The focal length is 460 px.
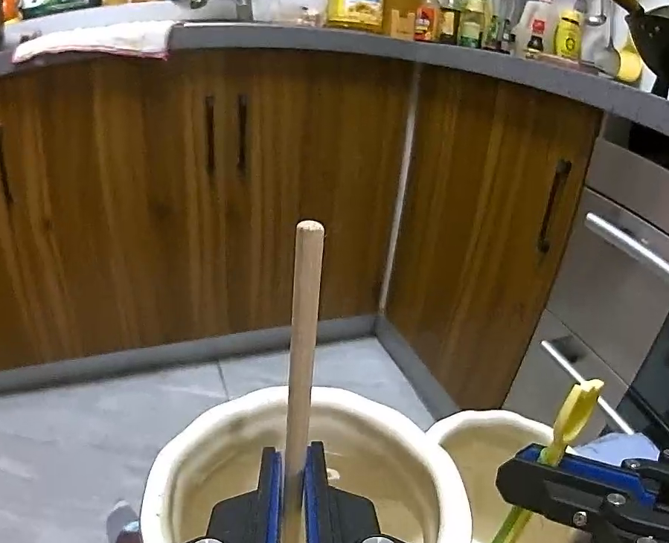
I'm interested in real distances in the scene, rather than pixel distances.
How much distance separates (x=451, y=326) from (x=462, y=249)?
0.555 feet

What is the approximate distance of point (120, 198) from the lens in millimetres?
818

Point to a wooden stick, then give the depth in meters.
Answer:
(305, 334), 0.112 meters

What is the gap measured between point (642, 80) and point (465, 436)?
1204 mm

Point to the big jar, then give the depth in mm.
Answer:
[177, 468], 109 mm

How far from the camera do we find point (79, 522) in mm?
664

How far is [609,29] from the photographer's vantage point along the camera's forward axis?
0.943m

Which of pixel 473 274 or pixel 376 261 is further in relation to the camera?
pixel 376 261

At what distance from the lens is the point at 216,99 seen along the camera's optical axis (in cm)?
80.7

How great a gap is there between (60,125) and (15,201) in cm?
17.4

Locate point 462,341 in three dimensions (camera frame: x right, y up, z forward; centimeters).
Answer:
(26.3, -13.6, 90.4)

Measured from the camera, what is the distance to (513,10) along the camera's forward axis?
111.1cm

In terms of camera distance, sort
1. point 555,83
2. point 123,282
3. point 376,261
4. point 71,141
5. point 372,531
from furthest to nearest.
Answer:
point 376,261 → point 123,282 → point 71,141 → point 555,83 → point 372,531

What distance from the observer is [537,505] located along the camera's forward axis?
5.30 inches

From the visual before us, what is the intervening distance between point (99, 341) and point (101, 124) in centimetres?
49.6

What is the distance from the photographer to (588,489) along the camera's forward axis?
12.6 centimetres

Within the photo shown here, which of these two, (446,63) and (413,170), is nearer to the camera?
(446,63)

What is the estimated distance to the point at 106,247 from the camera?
850mm

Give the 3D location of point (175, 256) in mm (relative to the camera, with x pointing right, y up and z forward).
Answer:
(-332, 39, 924)
